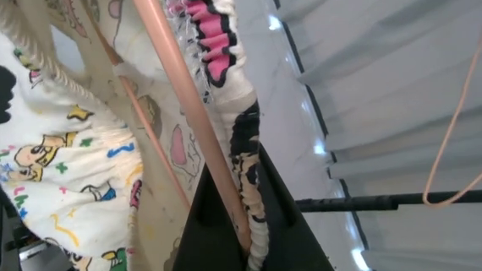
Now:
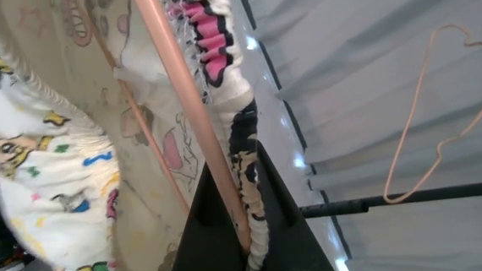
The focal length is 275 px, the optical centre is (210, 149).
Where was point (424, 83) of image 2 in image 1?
[464, 69]
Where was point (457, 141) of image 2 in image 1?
out of view
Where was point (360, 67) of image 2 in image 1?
[392, 51]
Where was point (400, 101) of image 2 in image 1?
[434, 89]
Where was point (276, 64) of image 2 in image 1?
[299, 46]
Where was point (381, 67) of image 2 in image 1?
[416, 51]
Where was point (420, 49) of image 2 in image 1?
[463, 31]
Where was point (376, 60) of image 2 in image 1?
[410, 43]
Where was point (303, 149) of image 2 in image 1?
[324, 135]
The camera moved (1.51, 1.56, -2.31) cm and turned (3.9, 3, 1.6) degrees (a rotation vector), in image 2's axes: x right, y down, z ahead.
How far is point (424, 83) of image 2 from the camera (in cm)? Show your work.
In image 1: (464, 69)
Lens distortion: too large to triangulate
Estimated depth ≈ 105.8 cm
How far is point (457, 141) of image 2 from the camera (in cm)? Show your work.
In image 1: out of view, so can't triangulate
Estimated depth ≈ 99.2 cm
